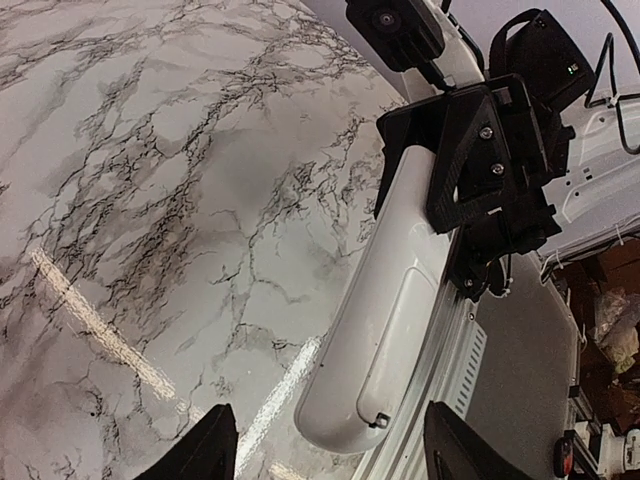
Does pixel [287, 235] appear deeper in the image than pixel [32, 286]?
Answer: yes
So how far away from us is pixel [119, 179] in this picture (inches)?
Answer: 9.4
Determine the distance from pixel [522, 104] to pixel [287, 235]. (Unit: inches)
Answer: 9.0
Between pixel [39, 260] and pixel [522, 104], which is at greater depth?
Answer: pixel [39, 260]
